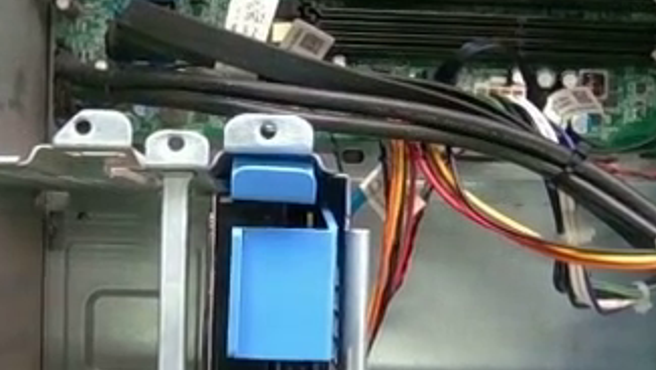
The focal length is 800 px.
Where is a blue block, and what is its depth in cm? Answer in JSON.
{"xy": [281, 265], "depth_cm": 15.7}
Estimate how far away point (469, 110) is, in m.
0.239
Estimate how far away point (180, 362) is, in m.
0.160
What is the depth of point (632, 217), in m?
0.231
